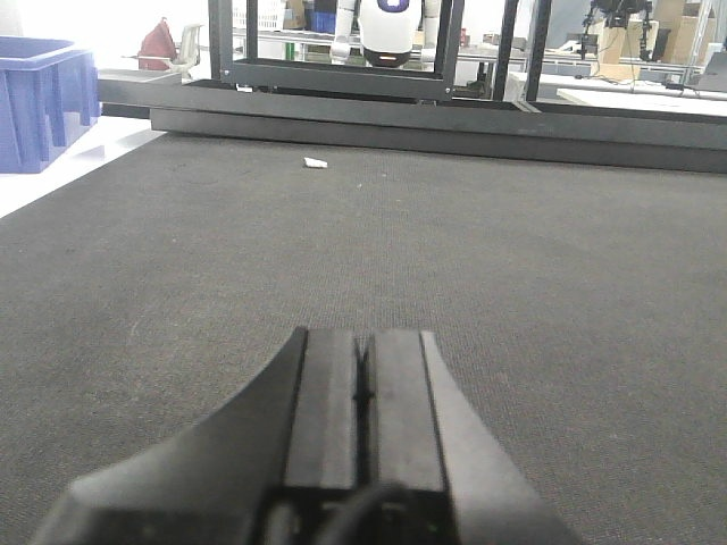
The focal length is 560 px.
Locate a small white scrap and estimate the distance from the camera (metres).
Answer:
(315, 165), 0.828 metres

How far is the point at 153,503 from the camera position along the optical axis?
0.207ft

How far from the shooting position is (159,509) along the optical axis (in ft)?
0.203

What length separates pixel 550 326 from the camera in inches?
17.14

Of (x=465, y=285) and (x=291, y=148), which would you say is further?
(x=291, y=148)

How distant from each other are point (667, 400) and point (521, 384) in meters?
0.091

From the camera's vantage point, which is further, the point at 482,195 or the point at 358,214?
the point at 482,195

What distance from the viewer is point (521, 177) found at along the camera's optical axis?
0.850 metres

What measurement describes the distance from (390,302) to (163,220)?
276mm

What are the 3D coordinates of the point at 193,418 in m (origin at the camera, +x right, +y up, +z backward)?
(-0.086, -0.094, -0.311)

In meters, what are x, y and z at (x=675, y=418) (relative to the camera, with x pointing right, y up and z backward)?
(0.195, -0.103, -0.341)

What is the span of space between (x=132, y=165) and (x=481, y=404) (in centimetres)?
62.2

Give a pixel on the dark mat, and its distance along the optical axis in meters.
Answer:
[511, 261], 0.549 meters

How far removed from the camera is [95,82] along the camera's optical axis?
3.225 feet

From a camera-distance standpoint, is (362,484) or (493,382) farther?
(493,382)

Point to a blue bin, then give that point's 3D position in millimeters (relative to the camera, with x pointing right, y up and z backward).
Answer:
(44, 101), at (-401, 190, -743)

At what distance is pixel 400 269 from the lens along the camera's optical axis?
513mm

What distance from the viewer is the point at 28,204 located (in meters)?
0.614

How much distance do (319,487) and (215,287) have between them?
0.399 m

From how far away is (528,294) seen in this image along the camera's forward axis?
48.5cm
